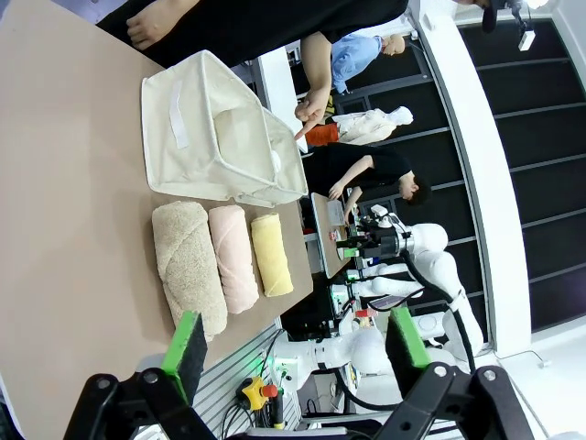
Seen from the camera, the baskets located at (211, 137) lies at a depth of 47 cm.
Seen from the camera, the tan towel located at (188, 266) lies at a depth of 46 cm.
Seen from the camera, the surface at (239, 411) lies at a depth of 84 cm.
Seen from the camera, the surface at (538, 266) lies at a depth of 342 cm.
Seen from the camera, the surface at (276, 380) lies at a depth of 107 cm.
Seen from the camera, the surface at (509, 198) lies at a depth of 349 cm.
